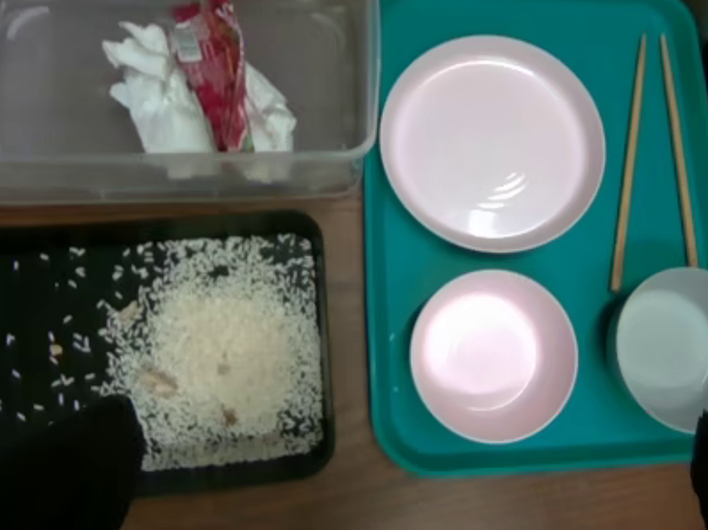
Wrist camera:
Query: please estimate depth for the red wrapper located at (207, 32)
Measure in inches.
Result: Looks like 17.3 inches.
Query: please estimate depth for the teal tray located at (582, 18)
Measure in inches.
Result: Looks like 20.8 inches.
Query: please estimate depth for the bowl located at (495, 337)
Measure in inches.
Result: Looks like 17.8 inches.
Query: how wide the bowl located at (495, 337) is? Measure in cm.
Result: I'd say 12.0 centimeters.
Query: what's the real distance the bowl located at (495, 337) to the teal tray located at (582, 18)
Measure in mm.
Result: Roughly 301 millimeters in a straight line.
